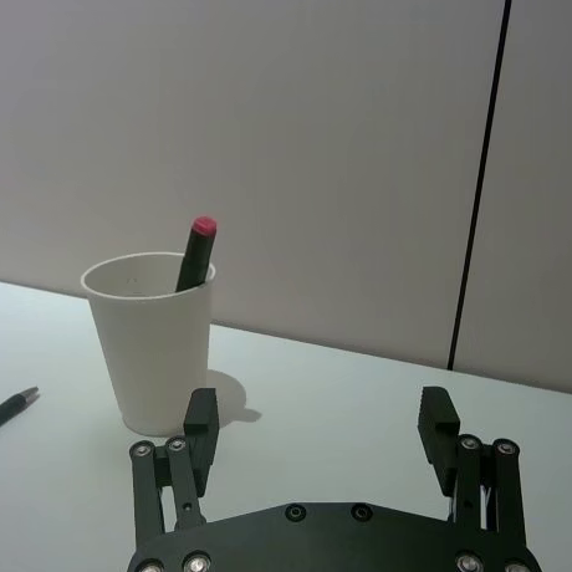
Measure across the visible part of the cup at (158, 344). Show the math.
Actual size ≈ 6.8 cm
Opposite edges: (101, 344), (208, 344)
Size in pixels = 208 - 101 = 107 px
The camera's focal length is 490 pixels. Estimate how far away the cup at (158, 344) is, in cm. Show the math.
Depth = focal length · actual size / size in pixels = 490 · 6.8 / 107 = 31.1 cm
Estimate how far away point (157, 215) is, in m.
0.492
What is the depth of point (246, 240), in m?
0.465
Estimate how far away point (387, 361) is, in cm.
44.4
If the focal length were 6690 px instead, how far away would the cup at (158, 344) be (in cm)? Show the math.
Depth = focal length · actual size / size in pixels = 6690 · 6.8 / 107 = 425.2 cm
